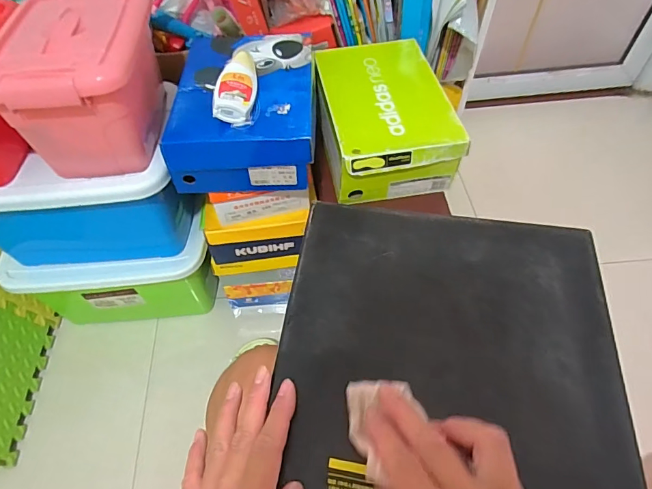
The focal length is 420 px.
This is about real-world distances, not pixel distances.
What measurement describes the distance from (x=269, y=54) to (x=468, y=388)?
1.996ft

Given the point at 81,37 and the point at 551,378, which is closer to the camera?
the point at 551,378

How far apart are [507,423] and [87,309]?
94.8cm

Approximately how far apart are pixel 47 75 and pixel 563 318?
56.9 cm

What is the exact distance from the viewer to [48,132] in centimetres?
53.5

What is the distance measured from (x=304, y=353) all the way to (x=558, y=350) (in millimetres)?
178

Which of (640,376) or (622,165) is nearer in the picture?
(640,376)

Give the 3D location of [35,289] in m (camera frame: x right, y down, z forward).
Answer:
(-0.565, 0.087, 0.793)

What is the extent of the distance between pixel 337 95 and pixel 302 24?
20.2 cm

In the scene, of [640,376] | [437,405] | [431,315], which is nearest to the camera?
[437,405]

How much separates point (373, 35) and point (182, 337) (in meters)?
0.750

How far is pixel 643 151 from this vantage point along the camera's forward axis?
61.54 inches

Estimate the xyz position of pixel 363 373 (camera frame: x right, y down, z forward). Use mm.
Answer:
(25, 90, 296)

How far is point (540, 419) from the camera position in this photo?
0.283 metres

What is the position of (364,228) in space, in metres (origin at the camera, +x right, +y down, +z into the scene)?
(0.032, -0.014, 0.363)

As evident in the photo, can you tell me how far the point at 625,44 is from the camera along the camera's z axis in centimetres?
139.9

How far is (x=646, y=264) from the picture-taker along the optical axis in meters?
1.062

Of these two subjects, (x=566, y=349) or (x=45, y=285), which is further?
(x=45, y=285)

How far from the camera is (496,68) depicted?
1.349m

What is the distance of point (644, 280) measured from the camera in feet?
3.467

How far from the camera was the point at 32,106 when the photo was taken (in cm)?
48.2

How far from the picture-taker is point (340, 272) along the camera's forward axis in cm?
34.0

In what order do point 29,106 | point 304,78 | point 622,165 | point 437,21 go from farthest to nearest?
1. point 622,165
2. point 437,21
3. point 304,78
4. point 29,106
